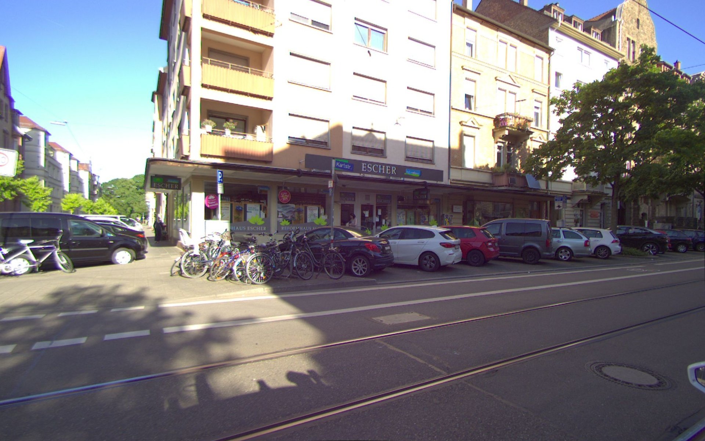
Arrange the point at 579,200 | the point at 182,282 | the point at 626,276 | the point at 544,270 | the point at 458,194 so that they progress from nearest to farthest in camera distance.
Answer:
the point at 182,282
the point at 626,276
the point at 544,270
the point at 458,194
the point at 579,200

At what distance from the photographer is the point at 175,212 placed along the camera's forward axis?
21.0 metres

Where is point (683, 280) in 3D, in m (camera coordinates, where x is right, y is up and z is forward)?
(9.12, -1.52, 10.03)

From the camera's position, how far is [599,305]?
266 inches

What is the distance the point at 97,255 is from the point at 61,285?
185 inches

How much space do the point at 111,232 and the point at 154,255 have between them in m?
1.62

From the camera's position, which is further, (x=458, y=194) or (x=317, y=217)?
(x=458, y=194)

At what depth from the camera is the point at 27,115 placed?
169 feet

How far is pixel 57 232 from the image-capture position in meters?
10.4

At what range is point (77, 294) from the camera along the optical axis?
7135 millimetres

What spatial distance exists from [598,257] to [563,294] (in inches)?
469

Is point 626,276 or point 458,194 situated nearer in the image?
point 626,276

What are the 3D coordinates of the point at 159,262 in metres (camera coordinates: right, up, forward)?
(-6.34, -1.22, 11.70)

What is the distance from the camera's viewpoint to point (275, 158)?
55.2 ft

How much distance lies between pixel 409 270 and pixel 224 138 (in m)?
9.70

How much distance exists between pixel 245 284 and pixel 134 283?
259 cm

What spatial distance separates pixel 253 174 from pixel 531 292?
40.9ft

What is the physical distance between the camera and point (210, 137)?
1516cm

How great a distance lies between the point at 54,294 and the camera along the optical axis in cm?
704

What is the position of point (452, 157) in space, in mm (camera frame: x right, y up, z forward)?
(6286, 4064, 23299)

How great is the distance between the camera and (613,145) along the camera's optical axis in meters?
18.4

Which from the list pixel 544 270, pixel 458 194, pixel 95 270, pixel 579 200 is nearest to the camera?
pixel 95 270

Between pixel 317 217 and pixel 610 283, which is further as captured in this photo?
pixel 317 217
